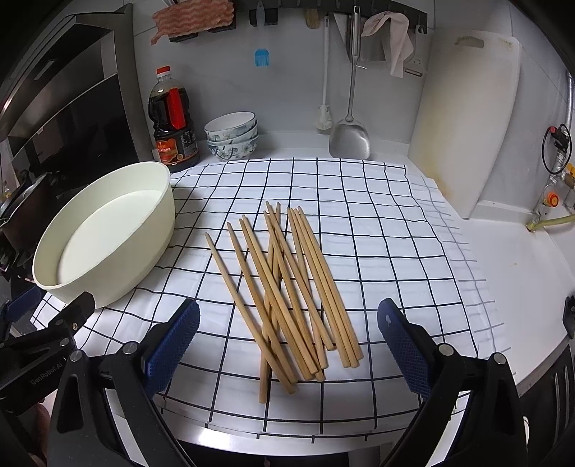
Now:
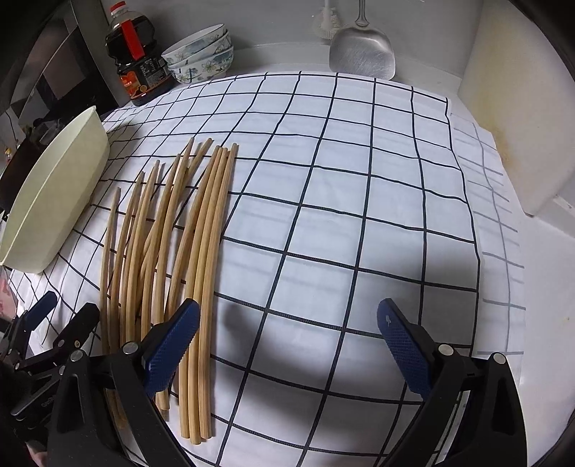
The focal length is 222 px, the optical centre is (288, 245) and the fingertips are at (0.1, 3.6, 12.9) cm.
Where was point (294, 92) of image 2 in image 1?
[317, 173]
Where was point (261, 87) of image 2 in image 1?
[294, 169]
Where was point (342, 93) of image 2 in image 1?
[346, 173]
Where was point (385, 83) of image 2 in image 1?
[368, 163]
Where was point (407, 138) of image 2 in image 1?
[388, 195]
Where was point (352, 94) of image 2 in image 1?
[352, 173]
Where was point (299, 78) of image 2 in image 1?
[316, 163]
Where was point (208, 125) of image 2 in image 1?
[267, 194]
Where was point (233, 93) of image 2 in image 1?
[274, 171]
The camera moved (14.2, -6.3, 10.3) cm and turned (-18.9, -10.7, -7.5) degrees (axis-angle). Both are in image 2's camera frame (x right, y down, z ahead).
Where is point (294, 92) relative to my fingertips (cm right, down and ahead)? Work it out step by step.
In image 1: (317, 173)
Lens distortion: large, but it mostly cancels out here
Corrected for the turn = (317, 173) rotated by (18.9, 10.7, 7.5) degrees = (388, 81)
Parallax in x = 388 - 294 = 94 px
Pixels from centre = 388 - 288 = 100 px
Depth = (focal length * move right - pixels from centre * move ahead) / parallax = (222 * 14.2 - 100 * 10.3) / 94 = (3152.4 - 1030) / 94 = 2122.4 / 94 = 22.6 cm
Right of the camera ≈ 0.7 cm
Down from the camera ≈ -19.0 cm
From the fingertips = (right, down, depth) - fingertips = (0.7, -19.0, 22.6) - (0.1, 3.6, 12.9) = (0.6, -22.6, 9.7) cm
Between the fingers? no
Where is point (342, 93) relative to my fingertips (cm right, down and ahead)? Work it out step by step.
In image 1: (346, 173)
Lens distortion: large, but it mostly cancels out here
Corrected for the turn = (346, 173) rotated by (18.9, 10.7, 7.5) degrees = (427, 82)
Parallax in x = 427 - 342 = 85 px
Pixels from centre = 427 - 288 = 139 px
Depth = (focal length * move right - pixels from centre * move ahead) / parallax = (222 * 14.2 - 139 * 10.3) / 85 = (3152.4 - 1431.7) / 85 = 1720.7 / 85 = 20.2 cm
Right of the camera ≈ 6.1 cm
Down from the camera ≈ -17.1 cm
From the fingertips = (right, down, depth) - fingertips = (6.1, -17.1, 20.2) - (0.1, 3.6, 12.9) = (6.0, -20.7, 7.3) cm
Between the fingers? no
